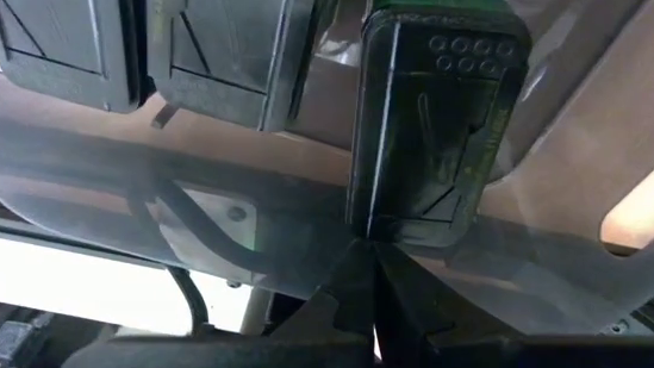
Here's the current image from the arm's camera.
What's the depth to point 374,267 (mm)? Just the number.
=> 86
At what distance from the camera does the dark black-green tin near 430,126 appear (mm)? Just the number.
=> 83
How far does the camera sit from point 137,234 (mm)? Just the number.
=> 126
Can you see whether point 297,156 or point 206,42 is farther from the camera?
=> point 297,156
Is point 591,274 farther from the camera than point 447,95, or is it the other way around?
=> point 591,274
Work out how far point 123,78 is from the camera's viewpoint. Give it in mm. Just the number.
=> 80
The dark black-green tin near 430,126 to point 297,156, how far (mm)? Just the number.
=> 108
